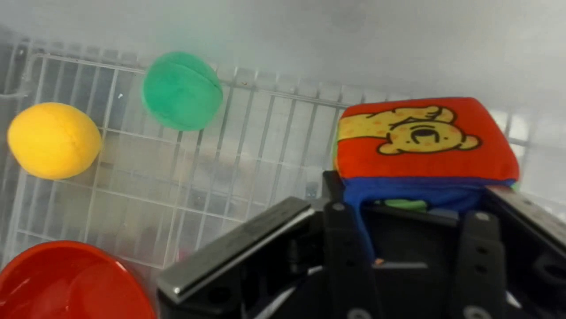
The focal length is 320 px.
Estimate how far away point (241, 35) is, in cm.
23.5
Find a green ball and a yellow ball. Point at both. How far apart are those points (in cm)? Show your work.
Green ball: pixel (182, 91), depth ≈ 25.0 cm
Yellow ball: pixel (55, 141), depth ≈ 26.1 cm
Difference across the image ≈ 11.2 cm
Depth difference = 26.1 − 25.0 = 1.1 cm
Total distance = √(difference across the image² + depth difference²) = √(11.2² + 1.1²) = 11.3 cm
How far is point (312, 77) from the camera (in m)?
0.282
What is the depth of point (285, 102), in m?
0.295
